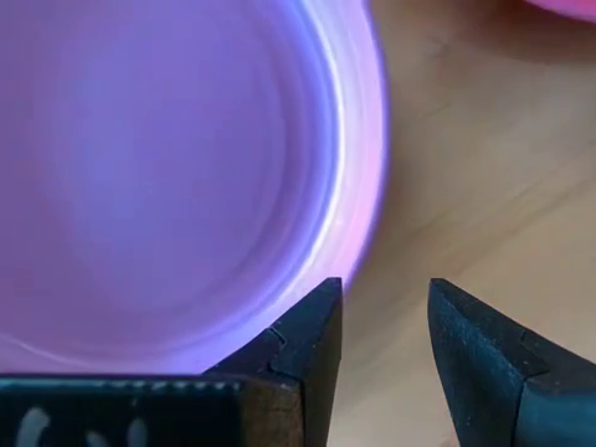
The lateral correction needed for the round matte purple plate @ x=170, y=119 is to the left.
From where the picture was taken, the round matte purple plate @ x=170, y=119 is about 13.9 centimeters away.
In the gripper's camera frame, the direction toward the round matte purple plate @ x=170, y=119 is up.
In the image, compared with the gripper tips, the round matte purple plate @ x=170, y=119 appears higher.
